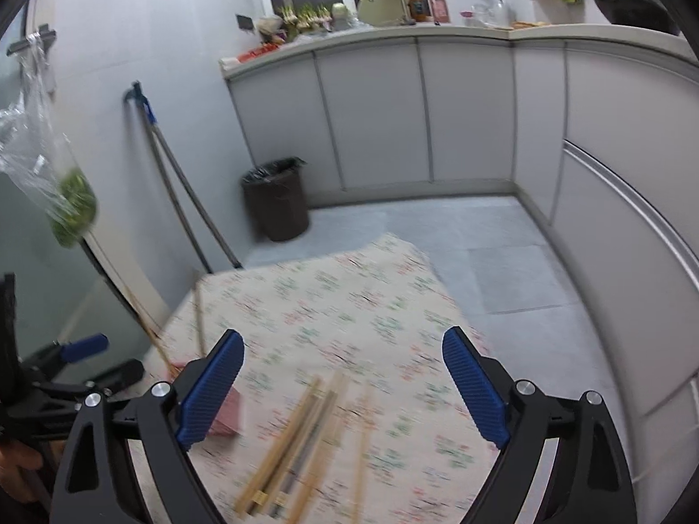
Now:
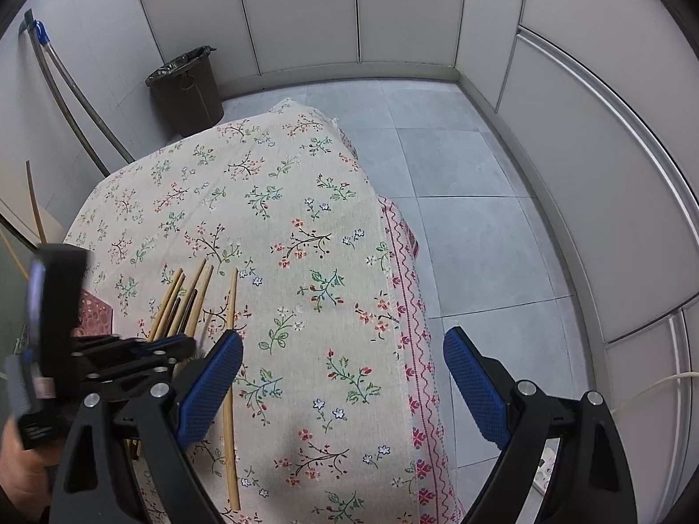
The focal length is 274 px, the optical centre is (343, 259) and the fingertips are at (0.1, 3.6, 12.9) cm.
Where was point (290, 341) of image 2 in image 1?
[410, 430]
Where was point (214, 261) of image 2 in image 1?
[348, 372]
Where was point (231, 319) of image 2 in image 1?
[365, 415]
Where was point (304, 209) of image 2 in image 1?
[418, 337]
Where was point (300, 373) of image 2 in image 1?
[417, 450]
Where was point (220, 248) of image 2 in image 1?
[353, 363]
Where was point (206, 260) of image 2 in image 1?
[341, 370]
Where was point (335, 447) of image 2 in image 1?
[440, 499]
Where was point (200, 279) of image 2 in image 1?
[337, 384]
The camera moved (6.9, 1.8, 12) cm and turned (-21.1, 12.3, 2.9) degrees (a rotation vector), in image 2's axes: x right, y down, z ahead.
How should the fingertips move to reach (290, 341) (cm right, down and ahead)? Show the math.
Same point in image 1: (410, 430)
Lens distortion: too large to triangulate
Depth by eye ~ 22.8 cm
Right of the camera ~ -4.6 cm
Down from the camera ~ 7.1 cm
From the fingertips = (right, down, depth) - fingertips = (-4.6, 7.1, 22.8) - (0.1, 3.6, 12.9) = (-4.7, 3.5, 9.9) cm
Between the fingers? no
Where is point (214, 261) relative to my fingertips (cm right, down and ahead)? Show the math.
Same point in image 1: (348, 372)
Lens distortion: too large to triangulate
Depth by eye ~ 27.3 cm
Right of the camera ~ -14.0 cm
Down from the camera ~ 0.2 cm
From the fingertips = (right, down, depth) - fingertips = (-14.0, 0.2, 27.3) - (0.1, 3.6, 12.9) = (-14.1, -3.4, 14.4) cm
Between the fingers? no
